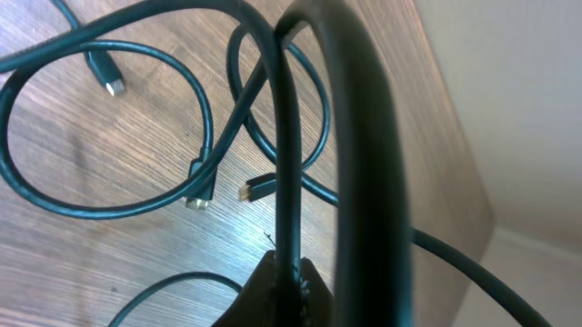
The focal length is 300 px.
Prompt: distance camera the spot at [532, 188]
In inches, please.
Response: Its depth is about 24.6 in.

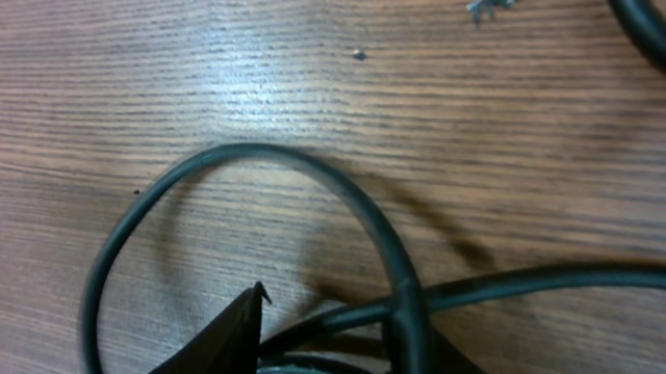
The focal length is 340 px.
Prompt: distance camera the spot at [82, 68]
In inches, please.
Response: Its depth is about 5.1 in.

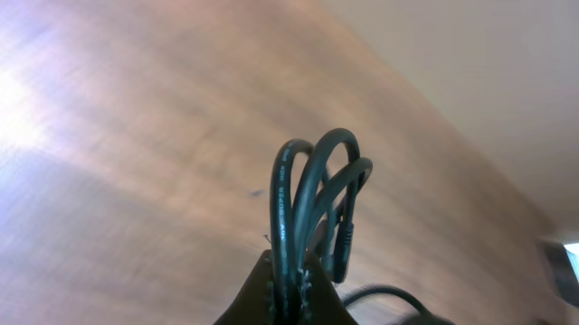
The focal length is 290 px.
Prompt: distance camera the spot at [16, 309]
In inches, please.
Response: Its depth is about 8.2 in.

